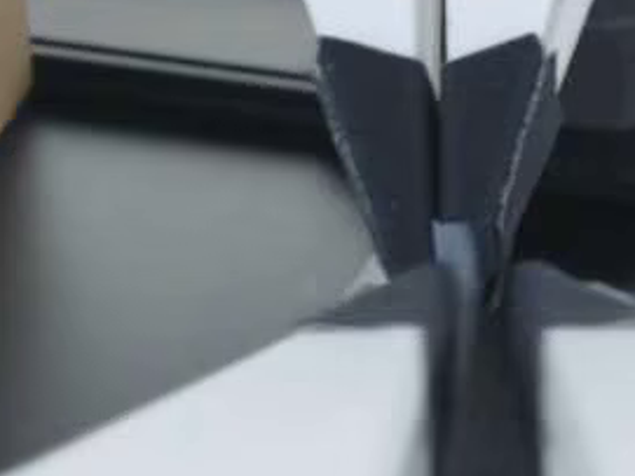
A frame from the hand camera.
Estimate depth: pixel (x=195, y=357). Report lengths in meters. Reply in plain English.
Around 0.522 metres.

How far is pixel (x=97, y=209) from where the picture was taken in meters? Reply in plain English.
The depth is 0.590 metres.

How far away does pixel (x=303, y=282) sit from the point where this was shot in meters? Reply in plain English.
Maybe 0.557 metres.

How far does pixel (x=167, y=113) lie from the point of view of this shot in meters? Reply in plain English.
I'd say 0.647 metres.

the depth at pixel (x=558, y=177) in meters? Reply in plain English.
About 0.584 metres.

